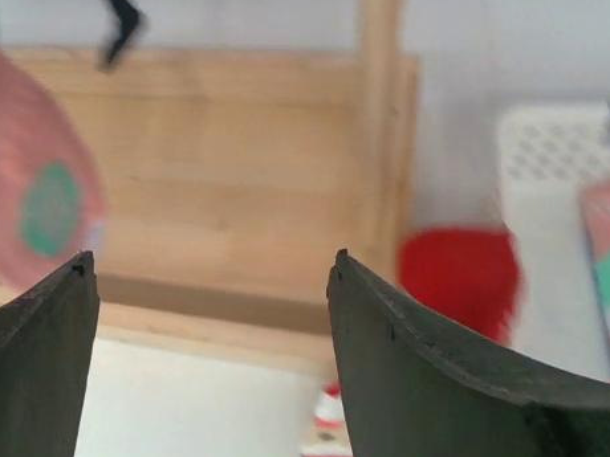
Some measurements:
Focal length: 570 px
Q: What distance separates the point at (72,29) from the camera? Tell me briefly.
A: The camera depth at the point at (72,29) is 21.6 inches.
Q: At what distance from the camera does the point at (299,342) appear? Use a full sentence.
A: From the lens, the point at (299,342) is about 14.5 inches away.
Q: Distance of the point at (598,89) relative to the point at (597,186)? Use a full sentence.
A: The vector from the point at (597,186) to the point at (598,89) has a length of 3.7 inches.
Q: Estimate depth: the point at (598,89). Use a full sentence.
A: From where the picture was taken, the point at (598,89) is about 18.7 inches away.
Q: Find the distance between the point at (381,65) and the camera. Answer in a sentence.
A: The distance from the camera to the point at (381,65) comes out to 10.5 inches.
